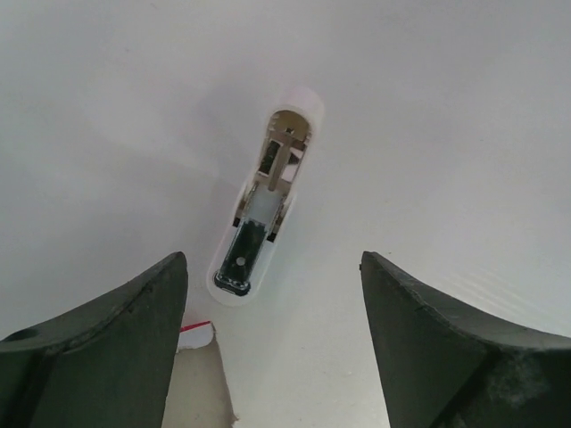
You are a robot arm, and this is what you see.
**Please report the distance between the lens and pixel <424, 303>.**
9.4 centimeters

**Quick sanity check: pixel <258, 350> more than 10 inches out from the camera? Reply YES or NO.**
NO

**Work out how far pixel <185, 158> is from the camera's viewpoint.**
21.3 centimeters

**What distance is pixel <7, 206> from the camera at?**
19.6 centimeters

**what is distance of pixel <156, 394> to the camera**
10.9 centimeters

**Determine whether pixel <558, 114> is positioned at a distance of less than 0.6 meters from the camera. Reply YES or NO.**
YES

